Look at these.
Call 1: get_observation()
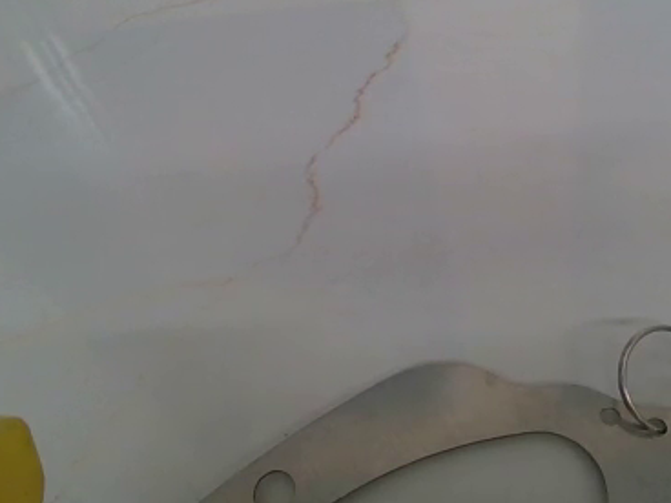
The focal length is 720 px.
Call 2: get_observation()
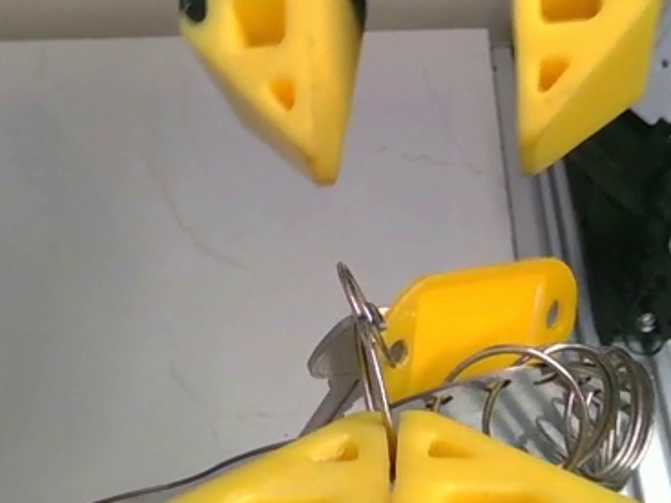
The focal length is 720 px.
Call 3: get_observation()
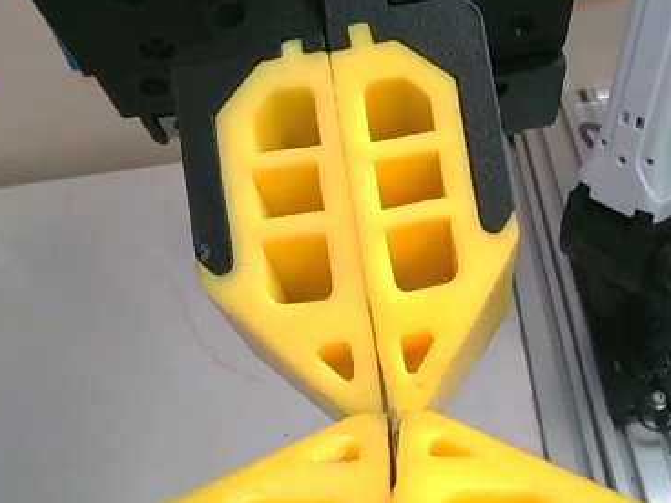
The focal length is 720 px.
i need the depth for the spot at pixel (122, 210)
about 83.2 cm
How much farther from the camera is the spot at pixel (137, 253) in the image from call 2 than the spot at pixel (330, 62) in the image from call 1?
37.0 cm
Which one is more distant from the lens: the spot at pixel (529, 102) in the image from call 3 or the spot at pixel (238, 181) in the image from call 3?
the spot at pixel (529, 102) in the image from call 3
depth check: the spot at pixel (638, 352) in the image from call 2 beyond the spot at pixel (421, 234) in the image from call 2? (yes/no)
no
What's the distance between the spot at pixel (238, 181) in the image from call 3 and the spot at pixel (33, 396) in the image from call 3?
about 64.0 cm
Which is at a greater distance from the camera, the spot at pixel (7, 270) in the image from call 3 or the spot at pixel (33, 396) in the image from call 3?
the spot at pixel (7, 270) in the image from call 3
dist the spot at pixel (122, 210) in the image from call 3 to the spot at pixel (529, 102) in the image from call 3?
about 72.8 cm
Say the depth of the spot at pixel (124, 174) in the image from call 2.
about 68.6 cm
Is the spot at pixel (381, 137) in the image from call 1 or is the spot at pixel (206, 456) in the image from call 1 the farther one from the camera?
the spot at pixel (381, 137) in the image from call 1
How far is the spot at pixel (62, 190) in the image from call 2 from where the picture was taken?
about 68.1 cm
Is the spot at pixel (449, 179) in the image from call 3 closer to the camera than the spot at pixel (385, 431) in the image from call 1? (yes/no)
yes
